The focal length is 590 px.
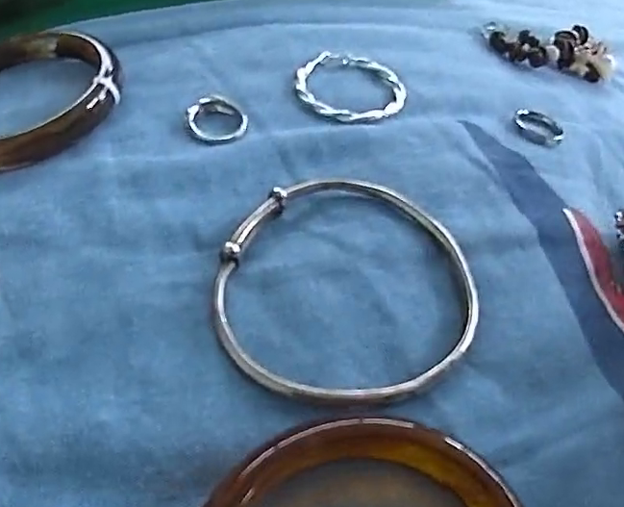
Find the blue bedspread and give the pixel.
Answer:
(44, 431)

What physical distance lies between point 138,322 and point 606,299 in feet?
0.45

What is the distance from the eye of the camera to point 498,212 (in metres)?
0.18

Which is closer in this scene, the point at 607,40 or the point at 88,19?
the point at 88,19

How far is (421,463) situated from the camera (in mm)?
124

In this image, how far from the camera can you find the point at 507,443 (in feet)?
0.43

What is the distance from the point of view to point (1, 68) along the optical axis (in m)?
0.21

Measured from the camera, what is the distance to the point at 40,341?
13.4 centimetres

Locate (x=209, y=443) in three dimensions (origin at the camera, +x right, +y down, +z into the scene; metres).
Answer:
(-0.022, 0.041, 0.123)

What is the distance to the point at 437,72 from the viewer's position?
0.763 feet

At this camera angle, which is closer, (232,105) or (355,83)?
(232,105)

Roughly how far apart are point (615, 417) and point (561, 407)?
18mm

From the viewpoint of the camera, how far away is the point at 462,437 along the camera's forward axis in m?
0.13

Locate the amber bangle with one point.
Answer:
[410,479]

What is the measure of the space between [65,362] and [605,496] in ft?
0.45

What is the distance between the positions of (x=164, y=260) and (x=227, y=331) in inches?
1.11

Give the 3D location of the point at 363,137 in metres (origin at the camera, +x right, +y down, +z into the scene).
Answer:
(0.018, -0.039, 0.194)

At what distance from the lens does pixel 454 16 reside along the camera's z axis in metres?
0.28

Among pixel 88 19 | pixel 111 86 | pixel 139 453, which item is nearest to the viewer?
pixel 139 453
